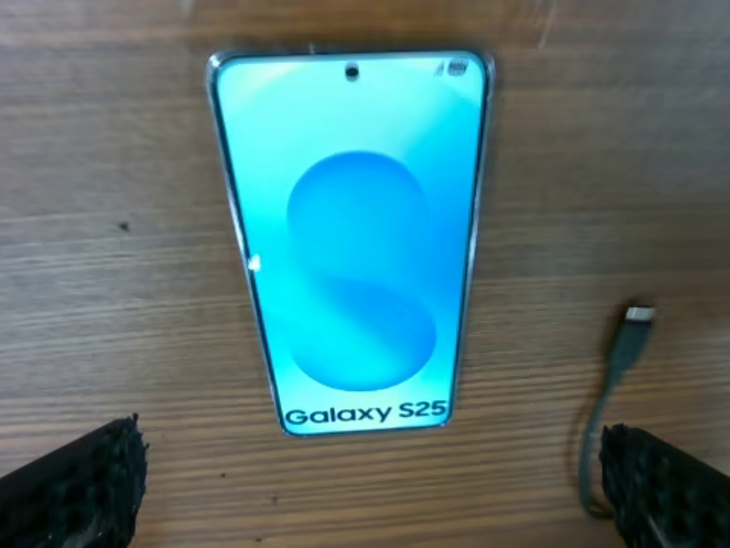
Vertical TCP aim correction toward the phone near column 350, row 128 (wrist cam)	up
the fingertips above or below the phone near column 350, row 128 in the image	below
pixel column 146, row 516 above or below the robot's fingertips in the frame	below
